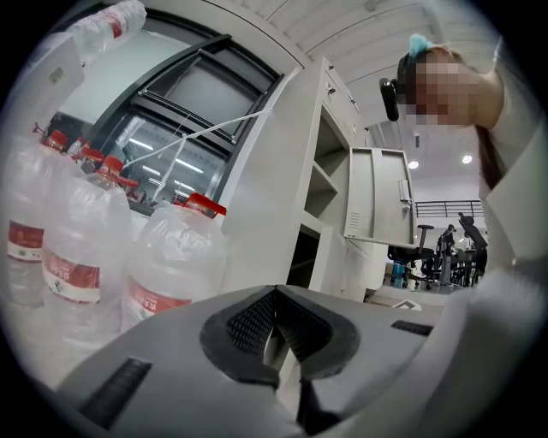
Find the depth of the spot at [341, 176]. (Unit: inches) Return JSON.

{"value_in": 20.5}

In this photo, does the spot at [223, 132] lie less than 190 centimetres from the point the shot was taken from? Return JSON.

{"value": true}

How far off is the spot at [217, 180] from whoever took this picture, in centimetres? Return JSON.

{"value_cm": 86.0}

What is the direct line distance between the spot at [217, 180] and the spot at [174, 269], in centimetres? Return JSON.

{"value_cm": 76.1}

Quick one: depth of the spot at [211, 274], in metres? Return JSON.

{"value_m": 0.299}

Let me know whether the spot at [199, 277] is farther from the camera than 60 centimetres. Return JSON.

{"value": false}

